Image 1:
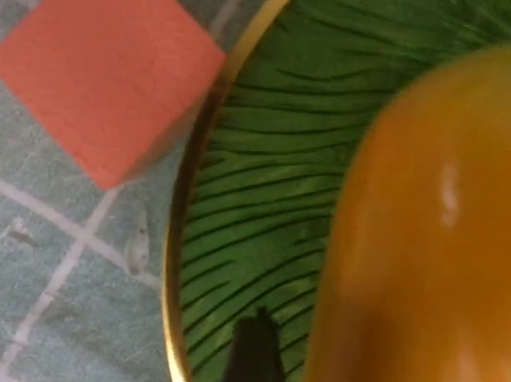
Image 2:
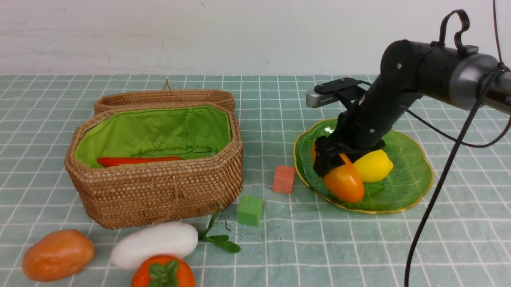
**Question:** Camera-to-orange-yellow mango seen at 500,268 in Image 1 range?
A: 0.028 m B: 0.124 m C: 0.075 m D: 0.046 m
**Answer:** B

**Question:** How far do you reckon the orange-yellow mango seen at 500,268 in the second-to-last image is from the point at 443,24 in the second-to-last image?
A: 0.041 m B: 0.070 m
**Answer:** B

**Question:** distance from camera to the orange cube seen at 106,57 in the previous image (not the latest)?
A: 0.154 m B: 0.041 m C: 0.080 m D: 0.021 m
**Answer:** A

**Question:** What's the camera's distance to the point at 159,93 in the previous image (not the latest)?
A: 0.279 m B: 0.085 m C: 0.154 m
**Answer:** C

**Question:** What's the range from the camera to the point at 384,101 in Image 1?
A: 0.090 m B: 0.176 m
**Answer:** B

